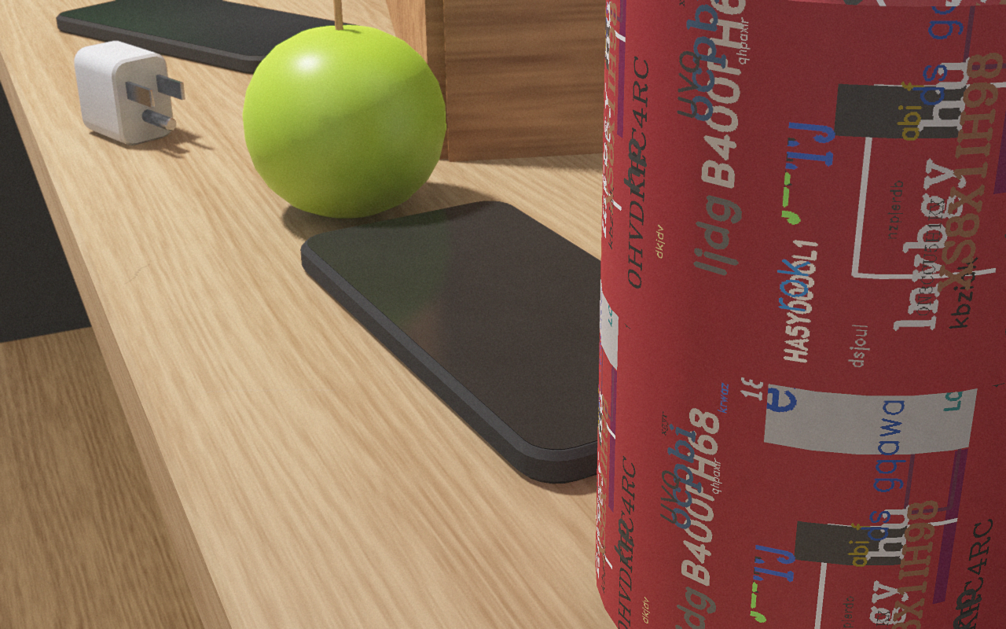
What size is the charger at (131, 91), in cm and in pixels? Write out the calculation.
Actual size ≈ 3.7 cm
Edge pixels: (124, 43), (139, 143)
Size in pixels = √((139 - 124)² + (143 - 43)²) = 101 px
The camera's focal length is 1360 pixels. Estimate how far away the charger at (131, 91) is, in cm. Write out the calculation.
Depth = focal length × actual size / size in pixels = 1360 × 3.7 / 101 = 49.8 cm
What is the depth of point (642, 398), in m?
0.21
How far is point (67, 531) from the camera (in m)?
1.58
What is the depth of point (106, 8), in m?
0.68
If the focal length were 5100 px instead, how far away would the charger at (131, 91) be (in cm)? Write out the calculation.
Depth = focal length × actual size / size in pixels = 5100 × 3.7 / 101 = 186.8 cm
